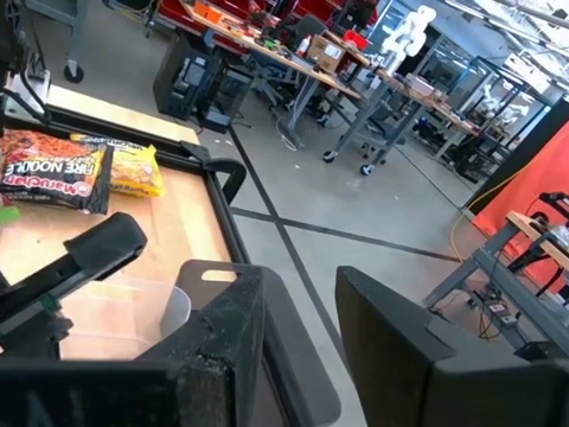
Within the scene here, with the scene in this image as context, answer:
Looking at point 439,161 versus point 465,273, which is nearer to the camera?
point 465,273

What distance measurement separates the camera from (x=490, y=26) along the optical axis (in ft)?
16.808

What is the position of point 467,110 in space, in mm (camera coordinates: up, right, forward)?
(1389, 2475, 5369)

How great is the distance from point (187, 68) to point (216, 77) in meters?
0.223

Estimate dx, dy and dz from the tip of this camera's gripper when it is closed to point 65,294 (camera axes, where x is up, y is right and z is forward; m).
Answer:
(-0.020, -0.111, 0.071)

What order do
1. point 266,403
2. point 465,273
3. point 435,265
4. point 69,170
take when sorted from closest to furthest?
1. point 266,403
2. point 69,170
3. point 465,273
4. point 435,265

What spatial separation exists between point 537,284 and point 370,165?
193.0 cm

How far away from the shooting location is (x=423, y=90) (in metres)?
3.592

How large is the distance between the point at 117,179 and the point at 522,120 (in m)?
5.806

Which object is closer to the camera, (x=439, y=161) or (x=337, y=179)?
(x=337, y=179)

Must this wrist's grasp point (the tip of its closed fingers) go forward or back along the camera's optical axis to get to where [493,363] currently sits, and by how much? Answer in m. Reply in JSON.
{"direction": "back", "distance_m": 0.052}

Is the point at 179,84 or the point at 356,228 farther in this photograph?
the point at 356,228

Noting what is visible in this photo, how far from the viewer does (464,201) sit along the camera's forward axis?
5.217m

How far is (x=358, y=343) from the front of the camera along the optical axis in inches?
3.49

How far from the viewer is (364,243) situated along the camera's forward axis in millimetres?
2962

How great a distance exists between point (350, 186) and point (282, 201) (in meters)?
1.134

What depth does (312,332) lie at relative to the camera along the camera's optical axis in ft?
6.089

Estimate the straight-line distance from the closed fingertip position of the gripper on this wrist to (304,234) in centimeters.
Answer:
247.9

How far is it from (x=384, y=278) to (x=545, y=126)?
2915mm

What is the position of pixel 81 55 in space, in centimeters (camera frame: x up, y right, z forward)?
(117.5, -150.9, 275.9)

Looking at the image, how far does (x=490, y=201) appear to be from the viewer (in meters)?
4.599

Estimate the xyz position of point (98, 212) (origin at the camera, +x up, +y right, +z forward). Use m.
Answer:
(0.001, -0.237, 0.477)

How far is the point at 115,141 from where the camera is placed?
58.7 centimetres

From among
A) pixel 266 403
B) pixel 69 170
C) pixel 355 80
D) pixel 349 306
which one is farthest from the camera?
pixel 355 80

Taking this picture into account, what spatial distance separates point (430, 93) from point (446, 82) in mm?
1939

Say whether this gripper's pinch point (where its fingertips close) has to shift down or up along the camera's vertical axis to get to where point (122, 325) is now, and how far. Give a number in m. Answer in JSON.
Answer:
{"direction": "down", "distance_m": 0.102}

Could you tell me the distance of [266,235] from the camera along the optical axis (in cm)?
234.1
